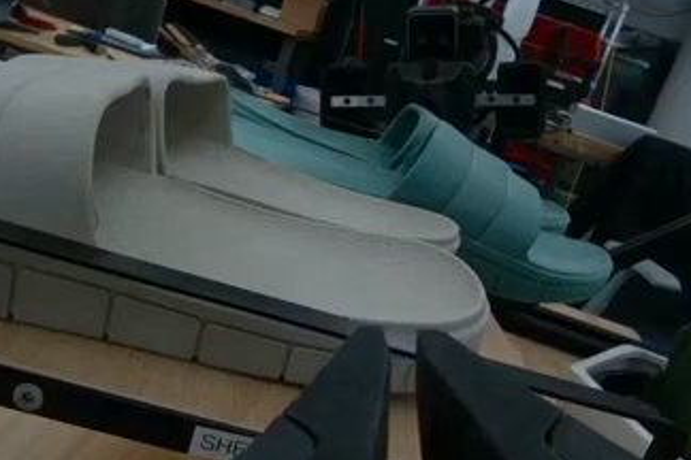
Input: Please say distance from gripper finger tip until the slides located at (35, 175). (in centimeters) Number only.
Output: 11.2
